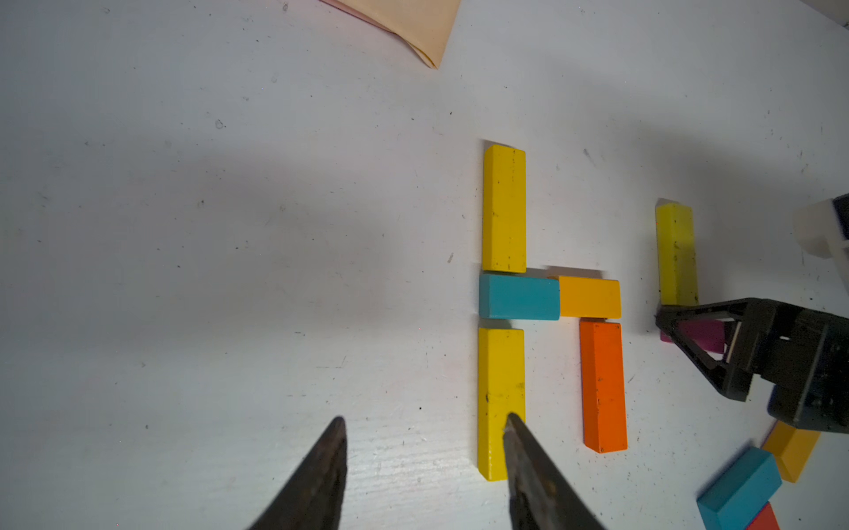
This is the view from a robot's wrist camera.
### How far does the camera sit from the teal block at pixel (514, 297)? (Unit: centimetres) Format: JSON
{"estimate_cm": 21.3}

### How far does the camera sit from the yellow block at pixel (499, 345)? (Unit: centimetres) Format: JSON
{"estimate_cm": 20.6}

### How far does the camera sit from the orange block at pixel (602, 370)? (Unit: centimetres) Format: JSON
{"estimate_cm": 23.0}

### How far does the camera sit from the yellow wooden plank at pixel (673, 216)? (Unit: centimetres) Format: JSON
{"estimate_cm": 27.5}

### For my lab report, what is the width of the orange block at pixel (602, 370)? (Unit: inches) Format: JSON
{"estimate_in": 1.3}

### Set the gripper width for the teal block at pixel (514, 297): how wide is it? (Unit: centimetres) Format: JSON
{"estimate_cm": 2.8}

